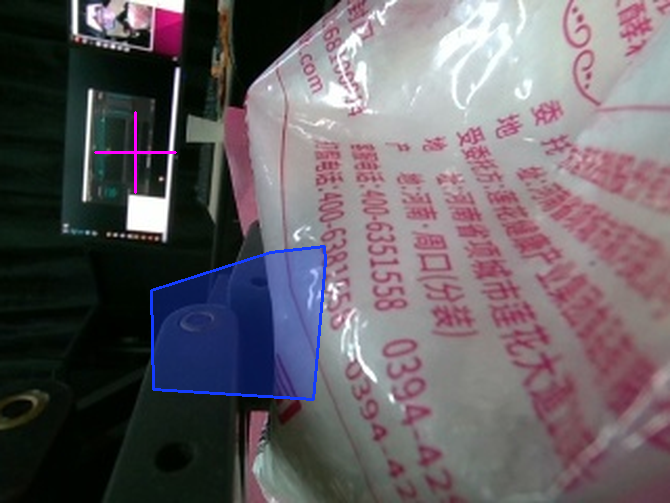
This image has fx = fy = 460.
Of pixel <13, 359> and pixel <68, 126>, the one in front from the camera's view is pixel <68, 126>.
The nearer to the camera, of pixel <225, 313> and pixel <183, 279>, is pixel <225, 313>.
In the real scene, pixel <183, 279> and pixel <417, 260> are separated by six feet, point to point.
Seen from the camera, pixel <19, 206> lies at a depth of five feet.
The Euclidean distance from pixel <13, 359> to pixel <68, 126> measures three feet.
